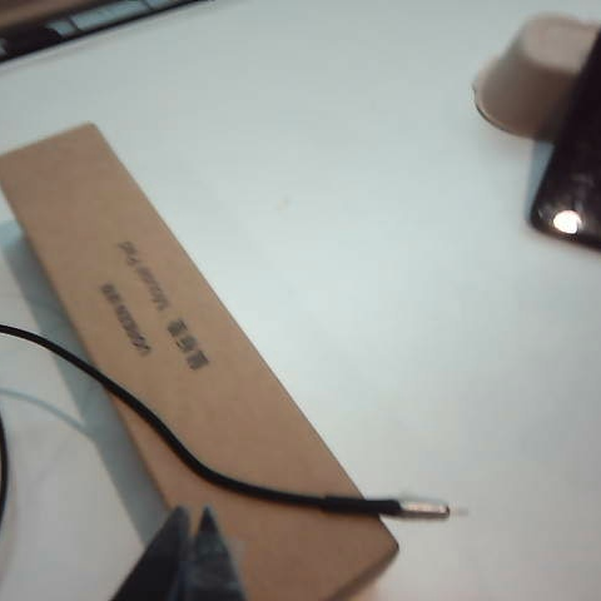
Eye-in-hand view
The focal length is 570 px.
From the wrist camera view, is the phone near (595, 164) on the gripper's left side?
No.
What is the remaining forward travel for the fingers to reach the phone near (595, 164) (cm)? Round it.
~31 cm.
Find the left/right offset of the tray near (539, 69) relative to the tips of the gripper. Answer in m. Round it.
Right by 0.22 m.
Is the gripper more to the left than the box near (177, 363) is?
No.
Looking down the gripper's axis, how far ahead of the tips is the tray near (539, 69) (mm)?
~390 mm.
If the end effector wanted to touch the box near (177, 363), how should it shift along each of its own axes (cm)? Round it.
Left by 2 cm / down by 7 cm / forward by 14 cm.
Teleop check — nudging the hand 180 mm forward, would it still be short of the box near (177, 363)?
No.
